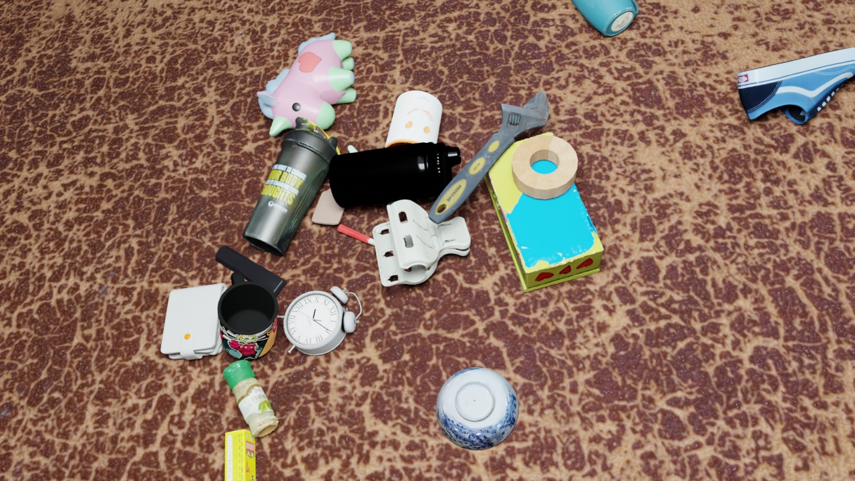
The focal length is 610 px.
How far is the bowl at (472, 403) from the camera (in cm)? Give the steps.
Edge pixels: (435, 408), (518, 408)
Real size across the line of sight ≈ 11.2 cm
Apparent size = 518 − 435 = 83 px
Distance from the camera = focal length × real size / apparent size = 610 × 11.2 / 83 = 82.3 cm
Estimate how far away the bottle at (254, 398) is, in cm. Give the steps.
Edge pixels: (232, 362), (268, 434)
Real size across the line of sight ≈ 11.5 cm
Apparent size = √((268 − 232)² + (434 − 362)²) = 80 px
Distance from the camera = focal length × real size / apparent size = 610 × 11.5 / 80 = 87.7 cm
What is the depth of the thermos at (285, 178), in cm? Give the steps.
Edge pixels: (320, 128), (257, 247)
Real size across the line of sight ≈ 22.1 cm
Apparent size = √((320 − 257)² + (247 − 128)²) = 135 px
Distance from the camera = focal length × real size / apparent size = 610 × 22.1 / 135 = 99.9 cm
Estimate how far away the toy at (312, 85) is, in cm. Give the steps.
Edge pixels: (352, 45), (269, 134)
Real size across the line of sight ≈ 21.8 cm
Apparent size = √((352 − 269)² + (134 − 45)²) = 122 px
Distance from the camera = focal length × real size / apparent size = 610 × 21.8 / 122 = 109.0 cm
